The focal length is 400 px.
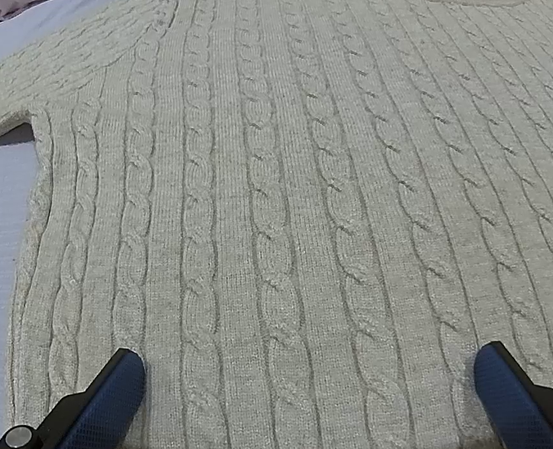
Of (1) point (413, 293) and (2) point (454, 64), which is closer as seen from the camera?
(1) point (413, 293)

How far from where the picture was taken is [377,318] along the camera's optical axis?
0.114 m

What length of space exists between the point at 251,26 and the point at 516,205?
0.549 feet

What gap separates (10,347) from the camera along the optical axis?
114 millimetres

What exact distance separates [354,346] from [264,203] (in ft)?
0.189

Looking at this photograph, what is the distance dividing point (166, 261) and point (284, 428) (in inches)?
2.57

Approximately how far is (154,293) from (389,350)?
0.246ft

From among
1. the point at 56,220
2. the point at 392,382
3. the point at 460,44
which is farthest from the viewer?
the point at 460,44

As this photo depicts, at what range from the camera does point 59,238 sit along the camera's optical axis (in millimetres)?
136

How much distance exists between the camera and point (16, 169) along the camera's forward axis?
16.4cm

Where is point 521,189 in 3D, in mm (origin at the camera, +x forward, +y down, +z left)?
(134, -15, -95)

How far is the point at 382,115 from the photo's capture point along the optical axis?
0.523ft

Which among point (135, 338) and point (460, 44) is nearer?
point (135, 338)

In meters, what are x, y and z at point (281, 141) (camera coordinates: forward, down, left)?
(0.154, -0.033, -0.002)

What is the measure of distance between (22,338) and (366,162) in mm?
141

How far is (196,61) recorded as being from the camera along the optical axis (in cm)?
18.9

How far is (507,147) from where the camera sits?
0.483 feet

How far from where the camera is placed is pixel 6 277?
0.439 feet

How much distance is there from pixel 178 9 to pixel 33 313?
199mm

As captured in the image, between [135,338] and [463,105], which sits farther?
[463,105]

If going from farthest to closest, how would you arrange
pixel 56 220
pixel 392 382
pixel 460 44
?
pixel 460 44 → pixel 56 220 → pixel 392 382

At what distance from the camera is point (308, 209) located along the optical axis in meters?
0.136

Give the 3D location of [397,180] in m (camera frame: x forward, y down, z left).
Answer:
(0.140, -0.016, -0.044)
